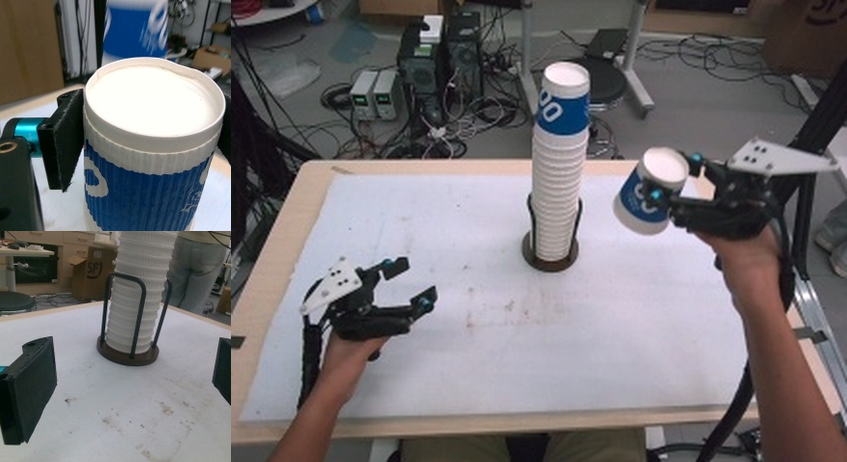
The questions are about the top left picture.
**Report the depth value at pixel (190, 87). Roughly is fine.**
10 centimetres.

**How far into the scene is pixel (210, 45), counting from the camera? Roughly is fine.**
300 centimetres.

**I'd like the distance from the camera to the cup near (151, 159). Roughly is fine.**
7 centimetres.

**How much further away from here is pixel (194, 19) than pixel (91, 127)? Roughly is fine.**
299 centimetres.

**How much distance separates the camera from pixel (162, 43)? Roughly is fine.**
21 centimetres.

**Compare the depth of pixel (218, 29) and pixel (44, 13). Which is farther?**
Pixel (218, 29).

